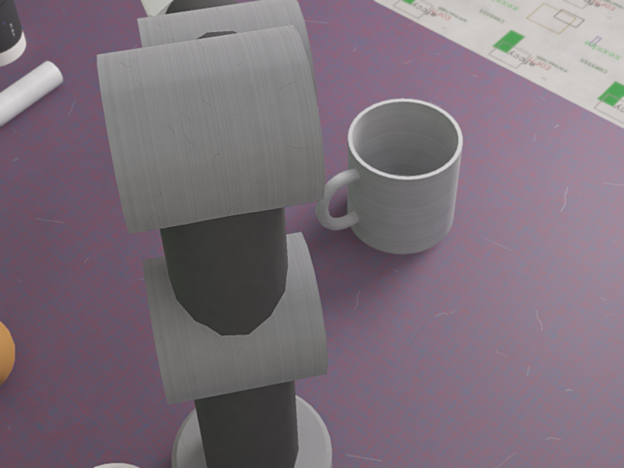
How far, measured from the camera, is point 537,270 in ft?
2.877

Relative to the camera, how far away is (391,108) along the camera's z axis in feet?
2.897

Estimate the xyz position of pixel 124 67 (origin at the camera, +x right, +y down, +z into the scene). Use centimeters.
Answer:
(-8.2, -7.3, 47.1)

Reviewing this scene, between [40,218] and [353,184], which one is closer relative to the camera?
[353,184]

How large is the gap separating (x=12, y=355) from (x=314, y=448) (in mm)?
238

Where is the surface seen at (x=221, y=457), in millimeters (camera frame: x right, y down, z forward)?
(-58, 143, 686)

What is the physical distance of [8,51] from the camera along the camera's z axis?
104.7cm

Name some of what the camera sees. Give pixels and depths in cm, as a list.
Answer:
- mug (395, 200): 84.1 cm

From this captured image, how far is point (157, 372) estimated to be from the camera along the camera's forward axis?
0.820 meters

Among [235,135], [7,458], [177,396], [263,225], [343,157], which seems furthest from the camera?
[343,157]

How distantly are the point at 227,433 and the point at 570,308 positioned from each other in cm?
32.8

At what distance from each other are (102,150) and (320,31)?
0.847 ft

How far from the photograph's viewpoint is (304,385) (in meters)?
0.810

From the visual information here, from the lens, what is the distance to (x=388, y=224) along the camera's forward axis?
86.5 cm

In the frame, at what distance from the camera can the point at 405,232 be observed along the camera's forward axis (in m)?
0.869

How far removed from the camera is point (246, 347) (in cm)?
57.9

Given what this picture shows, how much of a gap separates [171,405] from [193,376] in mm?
229

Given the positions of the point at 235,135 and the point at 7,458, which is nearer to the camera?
the point at 235,135
